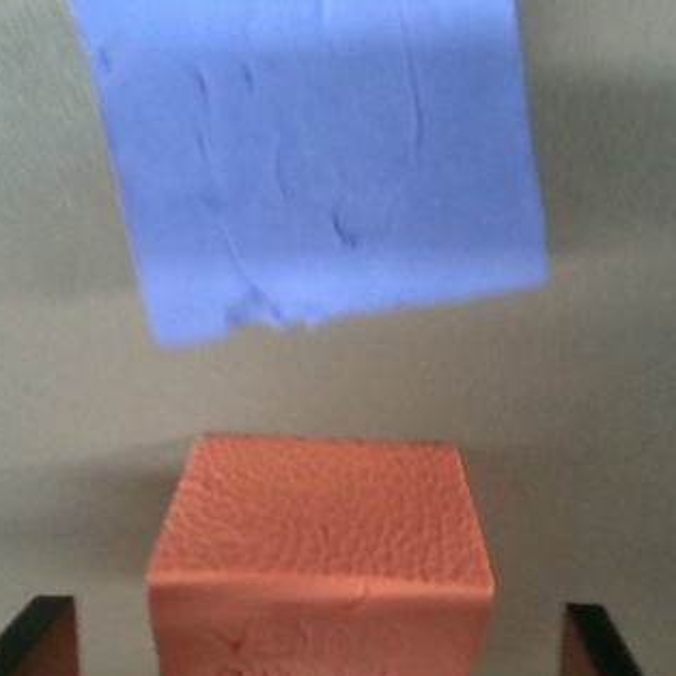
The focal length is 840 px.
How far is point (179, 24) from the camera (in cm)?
11.6
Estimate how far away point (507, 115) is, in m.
0.122
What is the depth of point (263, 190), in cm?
12.3
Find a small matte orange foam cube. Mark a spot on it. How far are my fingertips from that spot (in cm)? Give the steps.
Where the fingertips would meet: at (320, 651), depth ≈ 16.4 cm
Small matte orange foam cube: at (319, 580), depth ≈ 14.0 cm
Forward = object depth - fingertip depth = 14.0 - 16.4 = -2.4 cm
Right of the fingertips ≈ 0.1 cm
Down from the fingertips ≈ -2.1 cm
Straight-line distance = sqrt(forward^2 + right^2 + down^2) = sqrt((-2.4)^2 + 0.1^2 + (-2.1)^2) = 3.2 cm
